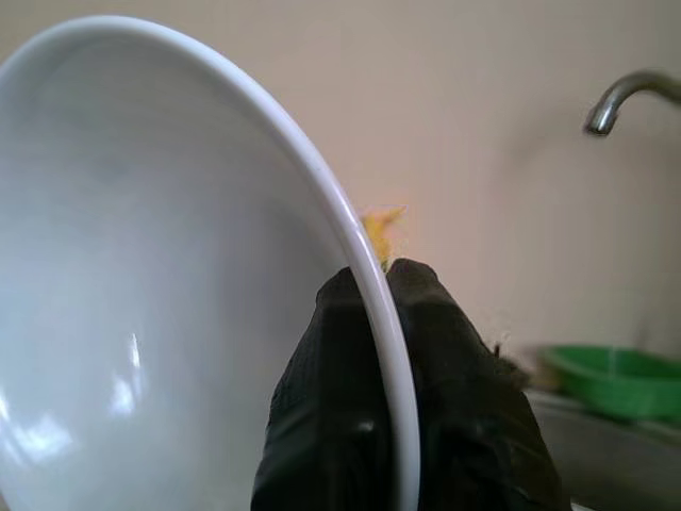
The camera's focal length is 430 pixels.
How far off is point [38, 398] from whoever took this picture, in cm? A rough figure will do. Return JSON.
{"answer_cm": 14}
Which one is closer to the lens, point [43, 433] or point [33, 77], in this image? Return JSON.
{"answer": "point [33, 77]"}
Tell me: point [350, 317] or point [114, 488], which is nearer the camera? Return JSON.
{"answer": "point [350, 317]"}
